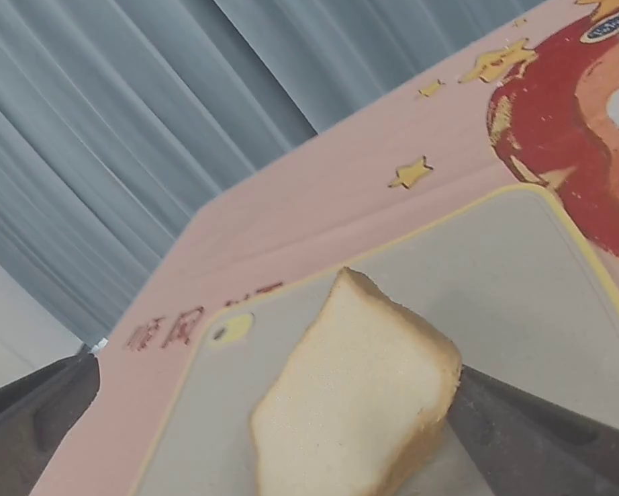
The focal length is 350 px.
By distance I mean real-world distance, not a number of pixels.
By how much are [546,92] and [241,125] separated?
0.943m

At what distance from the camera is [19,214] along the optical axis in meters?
1.719

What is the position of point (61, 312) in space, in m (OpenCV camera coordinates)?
(-2.075, 0.623, 2.534)

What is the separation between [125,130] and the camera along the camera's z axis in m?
1.155

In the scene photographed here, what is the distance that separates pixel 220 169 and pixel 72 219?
1037 mm

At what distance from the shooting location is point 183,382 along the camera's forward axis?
0.778 feet

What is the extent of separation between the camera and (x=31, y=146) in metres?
1.306

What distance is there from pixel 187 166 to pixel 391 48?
0.814 meters

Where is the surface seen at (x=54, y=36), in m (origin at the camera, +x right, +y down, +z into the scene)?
(-0.925, -0.750, 0.913)

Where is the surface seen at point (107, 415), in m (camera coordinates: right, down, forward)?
(-0.173, 0.155, 0.269)

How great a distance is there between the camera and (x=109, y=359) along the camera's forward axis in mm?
364

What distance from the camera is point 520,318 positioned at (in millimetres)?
127

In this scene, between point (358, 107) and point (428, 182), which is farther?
point (358, 107)

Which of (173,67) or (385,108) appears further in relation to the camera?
(173,67)

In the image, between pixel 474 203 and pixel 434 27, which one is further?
pixel 434 27

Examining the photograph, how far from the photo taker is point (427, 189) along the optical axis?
231 millimetres

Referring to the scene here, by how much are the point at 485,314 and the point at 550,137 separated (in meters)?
0.123

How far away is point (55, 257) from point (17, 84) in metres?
1.216

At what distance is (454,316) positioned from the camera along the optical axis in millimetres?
149

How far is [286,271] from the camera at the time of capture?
0.890 ft

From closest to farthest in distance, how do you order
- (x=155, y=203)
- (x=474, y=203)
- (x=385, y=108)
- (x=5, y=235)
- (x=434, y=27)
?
1. (x=474, y=203)
2. (x=385, y=108)
3. (x=434, y=27)
4. (x=155, y=203)
5. (x=5, y=235)

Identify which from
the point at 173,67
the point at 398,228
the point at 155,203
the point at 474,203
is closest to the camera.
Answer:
the point at 474,203

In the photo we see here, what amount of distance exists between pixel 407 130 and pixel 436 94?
6.2 cm
